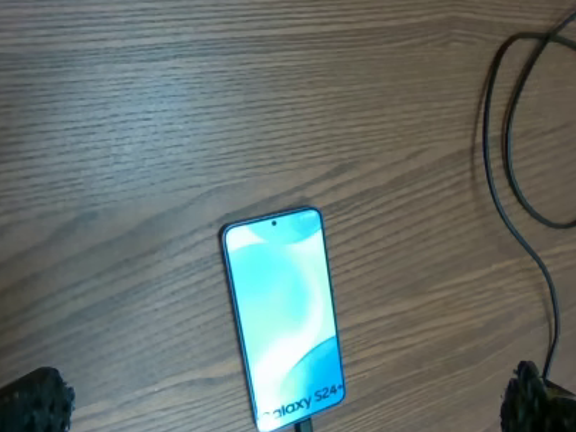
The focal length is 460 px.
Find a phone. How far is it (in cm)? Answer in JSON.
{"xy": [273, 245], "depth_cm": 31.8}
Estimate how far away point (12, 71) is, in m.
0.247
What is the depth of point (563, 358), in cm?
50.3
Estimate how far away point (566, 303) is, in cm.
49.3
